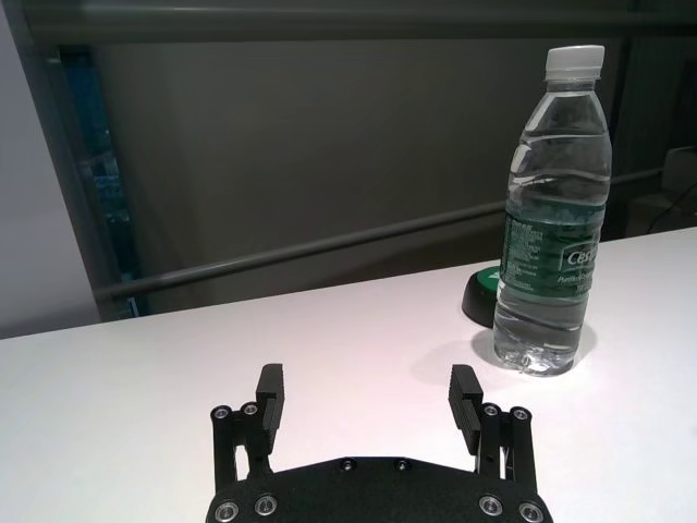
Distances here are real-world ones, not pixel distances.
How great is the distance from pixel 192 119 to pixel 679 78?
4.108 feet

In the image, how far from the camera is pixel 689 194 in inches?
42.17

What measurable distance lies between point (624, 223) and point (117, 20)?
1.30m

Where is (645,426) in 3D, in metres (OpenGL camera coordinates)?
(0.186, -0.103, -0.262)

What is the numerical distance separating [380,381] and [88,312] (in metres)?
0.35

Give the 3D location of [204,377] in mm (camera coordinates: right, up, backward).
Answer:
(-112, -93, -340)

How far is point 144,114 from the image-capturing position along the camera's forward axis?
681mm

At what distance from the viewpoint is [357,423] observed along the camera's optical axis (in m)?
0.28

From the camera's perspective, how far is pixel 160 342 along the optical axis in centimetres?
39.5

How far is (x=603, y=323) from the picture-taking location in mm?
376

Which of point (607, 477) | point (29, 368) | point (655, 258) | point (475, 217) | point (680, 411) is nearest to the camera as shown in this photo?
point (607, 477)

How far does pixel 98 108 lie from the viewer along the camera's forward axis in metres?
0.63

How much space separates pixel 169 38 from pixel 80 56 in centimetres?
15.3

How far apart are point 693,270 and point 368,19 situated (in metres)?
0.58

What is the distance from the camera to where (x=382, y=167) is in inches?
34.85

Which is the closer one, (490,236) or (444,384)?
(444,384)

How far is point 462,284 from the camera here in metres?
0.47

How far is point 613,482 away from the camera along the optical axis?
227mm

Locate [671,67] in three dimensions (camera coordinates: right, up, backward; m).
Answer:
(0.853, 0.506, -1.106)

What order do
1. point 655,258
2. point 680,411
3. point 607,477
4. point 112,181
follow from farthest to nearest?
point 112,181 > point 655,258 > point 680,411 > point 607,477

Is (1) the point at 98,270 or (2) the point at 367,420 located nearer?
(2) the point at 367,420

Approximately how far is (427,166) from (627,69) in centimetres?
60.1

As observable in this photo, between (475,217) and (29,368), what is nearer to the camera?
(29,368)
